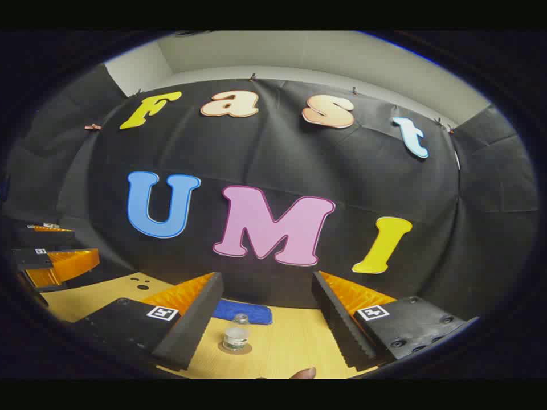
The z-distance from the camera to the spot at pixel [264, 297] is 710 millimeters.
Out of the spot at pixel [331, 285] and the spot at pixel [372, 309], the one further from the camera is the spot at pixel [331, 285].
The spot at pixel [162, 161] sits 710 millimeters from the camera.
